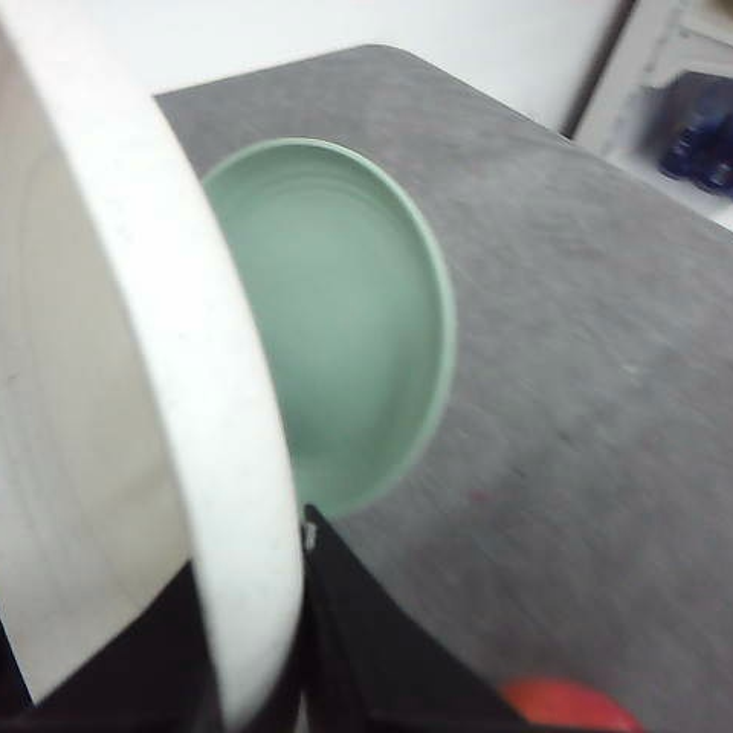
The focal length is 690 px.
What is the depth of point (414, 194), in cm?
67.8
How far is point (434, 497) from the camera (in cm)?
43.6
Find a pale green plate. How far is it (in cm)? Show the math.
Pixel: (338, 258)
Opposite edges: (298, 139), (400, 474)
Apparent size = sqrt((400 - 298)^2 + (474 - 139)^2) = 350 px
True size ≈ 17.9 cm
Depth = focal length * true size / apparent size = 690 * 17.9 / 350 = 35.3 cm
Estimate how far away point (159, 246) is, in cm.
7.4
